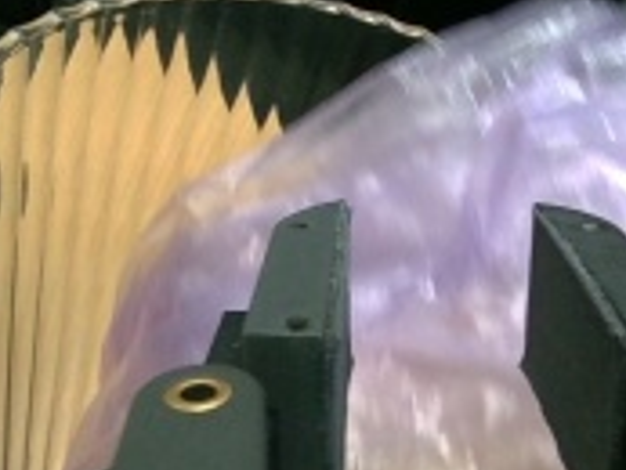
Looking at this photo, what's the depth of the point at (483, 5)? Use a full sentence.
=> The distance from the camera to the point at (483, 5) is 1225 mm.
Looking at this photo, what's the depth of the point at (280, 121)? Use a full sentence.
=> The distance from the camera to the point at (280, 121) is 252 mm.
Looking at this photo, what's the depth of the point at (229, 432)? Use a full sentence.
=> The distance from the camera to the point at (229, 432) is 69 mm.
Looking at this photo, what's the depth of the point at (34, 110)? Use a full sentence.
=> The distance from the camera to the point at (34, 110) is 196 mm.
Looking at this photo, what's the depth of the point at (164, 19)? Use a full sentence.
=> The distance from the camera to the point at (164, 19) is 221 mm.
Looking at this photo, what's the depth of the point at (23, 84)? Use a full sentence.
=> The distance from the camera to the point at (23, 84) is 190 mm.
